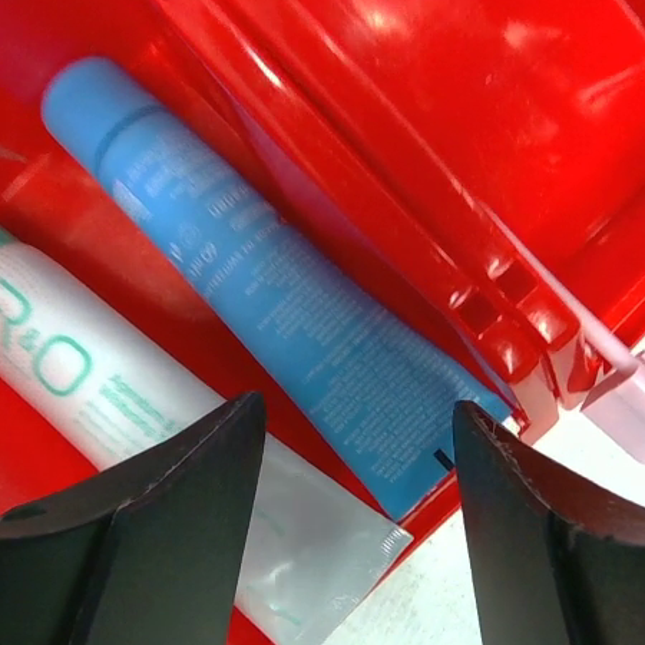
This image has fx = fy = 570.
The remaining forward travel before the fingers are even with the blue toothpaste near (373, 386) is 8 millimetres.
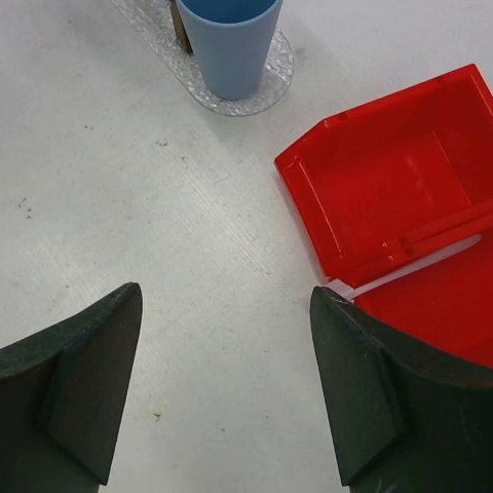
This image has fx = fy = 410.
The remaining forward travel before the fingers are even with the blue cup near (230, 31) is 224 millimetres.
